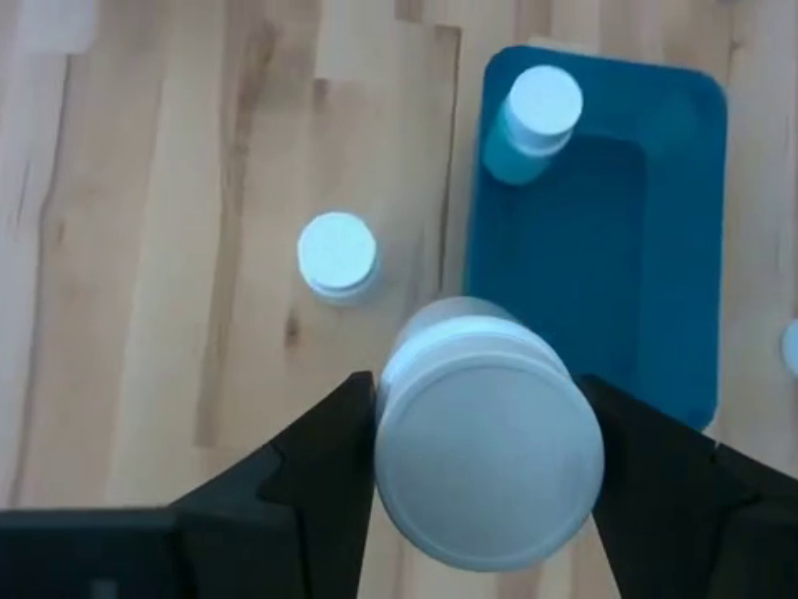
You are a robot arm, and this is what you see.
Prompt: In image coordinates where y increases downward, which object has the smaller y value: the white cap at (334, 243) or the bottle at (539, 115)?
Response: the bottle

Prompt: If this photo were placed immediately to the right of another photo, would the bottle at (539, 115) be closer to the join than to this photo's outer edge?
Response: no

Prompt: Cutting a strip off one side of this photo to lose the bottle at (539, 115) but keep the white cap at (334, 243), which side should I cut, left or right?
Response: right

